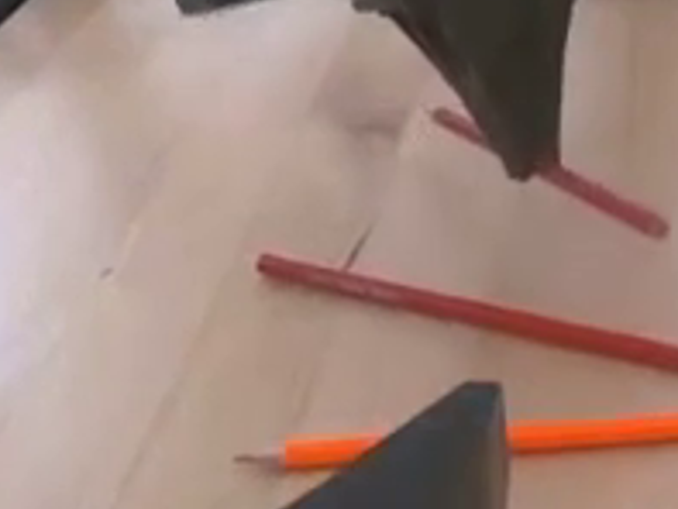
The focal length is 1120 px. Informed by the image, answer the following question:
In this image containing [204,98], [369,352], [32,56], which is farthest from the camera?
[32,56]

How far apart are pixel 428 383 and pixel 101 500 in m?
0.098

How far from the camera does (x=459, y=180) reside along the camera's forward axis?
44.3 cm

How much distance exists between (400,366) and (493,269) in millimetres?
55

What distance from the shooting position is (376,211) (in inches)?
17.14

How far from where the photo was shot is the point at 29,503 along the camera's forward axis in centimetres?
34.7

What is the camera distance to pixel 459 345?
365 mm

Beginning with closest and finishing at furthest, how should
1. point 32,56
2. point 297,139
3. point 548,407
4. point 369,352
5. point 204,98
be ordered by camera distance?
point 548,407 → point 369,352 → point 297,139 → point 204,98 → point 32,56

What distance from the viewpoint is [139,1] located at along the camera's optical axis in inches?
25.14

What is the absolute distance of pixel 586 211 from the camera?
0.410m

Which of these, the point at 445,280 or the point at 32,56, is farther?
the point at 32,56

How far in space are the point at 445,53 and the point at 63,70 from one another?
26.6 centimetres

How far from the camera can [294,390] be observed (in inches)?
14.27

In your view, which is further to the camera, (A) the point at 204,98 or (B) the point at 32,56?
(B) the point at 32,56

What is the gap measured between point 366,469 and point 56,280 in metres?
0.361

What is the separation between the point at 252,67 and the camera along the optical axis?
0.552m

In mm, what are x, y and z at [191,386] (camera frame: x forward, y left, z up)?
(374, 44, -42)

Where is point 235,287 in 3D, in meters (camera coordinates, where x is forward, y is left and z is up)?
(0.413, 0.033, -0.012)

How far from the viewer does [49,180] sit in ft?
1.628

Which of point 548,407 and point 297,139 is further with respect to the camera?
point 297,139

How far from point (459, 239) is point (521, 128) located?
0.059m

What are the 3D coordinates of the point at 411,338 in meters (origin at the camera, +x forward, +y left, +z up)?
(0.371, -0.024, -0.027)

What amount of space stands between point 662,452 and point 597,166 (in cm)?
15.4
